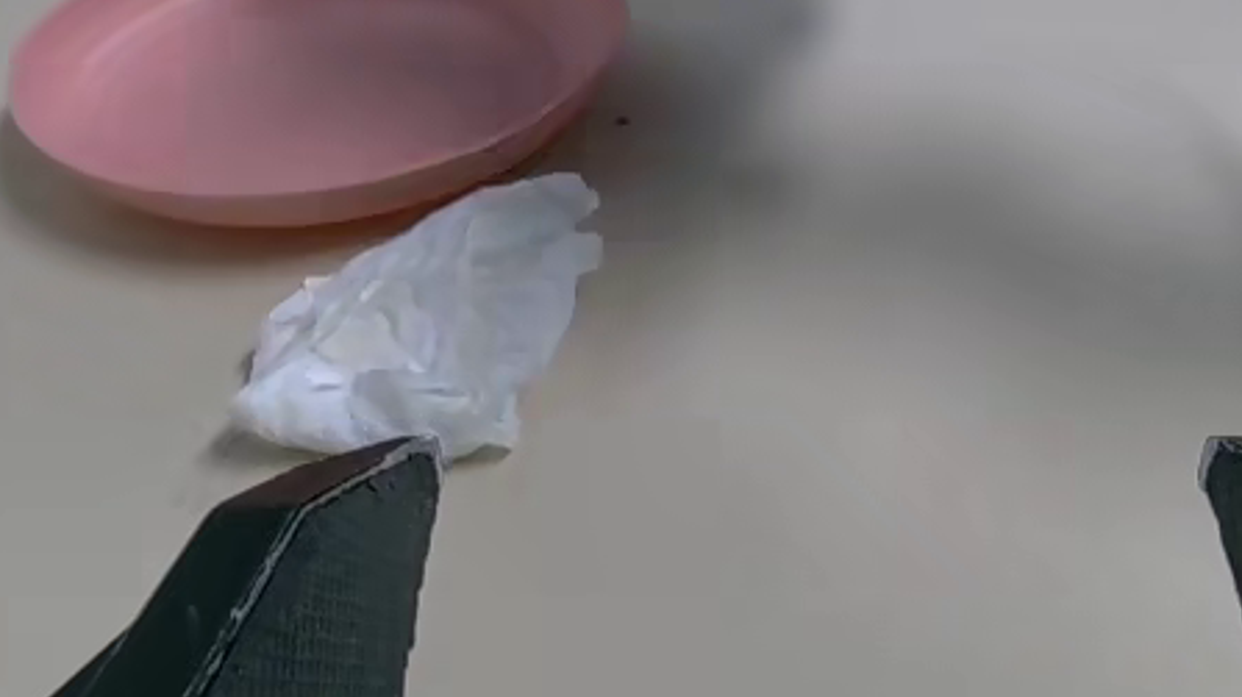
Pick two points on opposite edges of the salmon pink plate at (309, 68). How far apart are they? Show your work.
Real size ≈ 18.7 cm
Edges: (17, 122), (626, 11)
Size in the image = √((626 - 17)² + (122 - 11)²) = 619 px
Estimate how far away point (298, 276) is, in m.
0.301
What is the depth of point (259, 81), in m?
0.368
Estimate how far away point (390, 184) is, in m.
0.297
